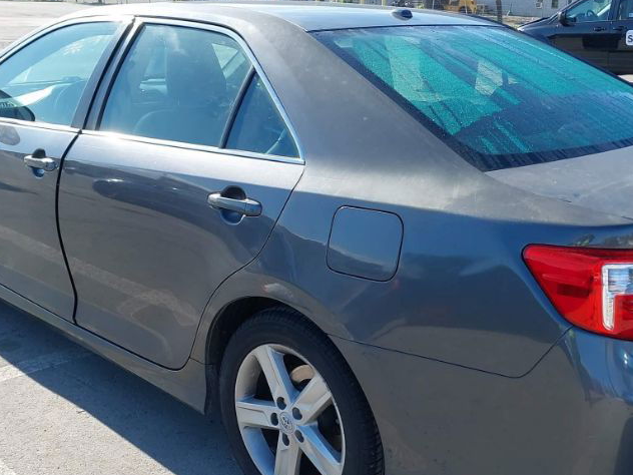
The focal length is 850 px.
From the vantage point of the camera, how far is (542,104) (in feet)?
9.49

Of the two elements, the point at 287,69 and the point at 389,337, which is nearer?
the point at 389,337

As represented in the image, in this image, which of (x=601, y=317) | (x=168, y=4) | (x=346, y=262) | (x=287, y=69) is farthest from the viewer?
(x=168, y=4)

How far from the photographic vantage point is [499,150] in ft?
8.17

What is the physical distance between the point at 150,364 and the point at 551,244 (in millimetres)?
1767

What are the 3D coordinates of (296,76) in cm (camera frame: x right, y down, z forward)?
(-6, -53, 283)

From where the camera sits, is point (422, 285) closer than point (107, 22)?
Yes

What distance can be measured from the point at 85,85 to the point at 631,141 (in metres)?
2.21

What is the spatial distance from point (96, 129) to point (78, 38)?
0.67 m

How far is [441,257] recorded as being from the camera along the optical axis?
2234mm

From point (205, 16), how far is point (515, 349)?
73.9 inches

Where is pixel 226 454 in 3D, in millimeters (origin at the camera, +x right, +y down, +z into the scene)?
(-350, 851, 3342)

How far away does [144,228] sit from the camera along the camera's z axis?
3.14m

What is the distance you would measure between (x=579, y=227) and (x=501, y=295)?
0.84 feet

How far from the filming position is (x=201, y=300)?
9.67 feet

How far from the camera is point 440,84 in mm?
2836

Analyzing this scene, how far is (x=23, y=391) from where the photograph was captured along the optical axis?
3852 millimetres

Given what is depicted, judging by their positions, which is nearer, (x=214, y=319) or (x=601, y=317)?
(x=601, y=317)

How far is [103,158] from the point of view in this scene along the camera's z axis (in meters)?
3.34

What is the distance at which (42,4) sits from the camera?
55.1 m

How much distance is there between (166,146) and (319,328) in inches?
39.9

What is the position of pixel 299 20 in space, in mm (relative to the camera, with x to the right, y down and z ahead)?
(-58, -781, 3071)

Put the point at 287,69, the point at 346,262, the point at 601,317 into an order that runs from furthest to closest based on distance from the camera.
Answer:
the point at 287,69 > the point at 346,262 > the point at 601,317
